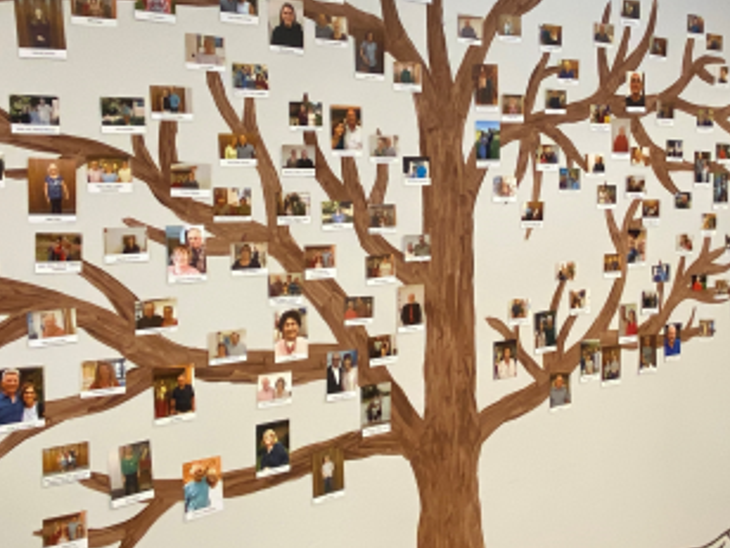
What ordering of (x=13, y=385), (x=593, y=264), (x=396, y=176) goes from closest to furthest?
(x=13, y=385)
(x=396, y=176)
(x=593, y=264)

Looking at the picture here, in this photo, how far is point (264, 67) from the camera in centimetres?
163

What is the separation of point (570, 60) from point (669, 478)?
1.26m

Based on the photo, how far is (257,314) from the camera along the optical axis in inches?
65.9

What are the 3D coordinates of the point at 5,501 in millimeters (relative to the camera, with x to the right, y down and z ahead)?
(-596, 381, 1471)

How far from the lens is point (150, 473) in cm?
159

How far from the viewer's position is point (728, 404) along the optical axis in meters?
2.49

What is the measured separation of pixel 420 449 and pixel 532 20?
1.07 meters

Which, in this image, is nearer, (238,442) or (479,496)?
(238,442)

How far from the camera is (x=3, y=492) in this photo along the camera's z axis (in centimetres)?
147

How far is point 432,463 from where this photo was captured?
1.91 metres

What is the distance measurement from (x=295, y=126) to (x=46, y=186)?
1.56 ft

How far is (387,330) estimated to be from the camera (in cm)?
183

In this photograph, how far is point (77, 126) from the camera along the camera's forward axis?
1484 millimetres

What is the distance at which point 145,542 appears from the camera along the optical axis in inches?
62.8

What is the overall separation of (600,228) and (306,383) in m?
0.92

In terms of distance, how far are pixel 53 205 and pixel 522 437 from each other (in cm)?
122

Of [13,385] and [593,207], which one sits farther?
[593,207]

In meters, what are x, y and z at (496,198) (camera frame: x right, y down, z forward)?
(0.32, -0.18, 1.95)

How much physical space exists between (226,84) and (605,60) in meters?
1.05

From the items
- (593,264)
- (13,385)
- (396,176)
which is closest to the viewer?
(13,385)

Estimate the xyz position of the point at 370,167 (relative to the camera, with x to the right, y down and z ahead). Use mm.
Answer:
(16, -232, 1772)
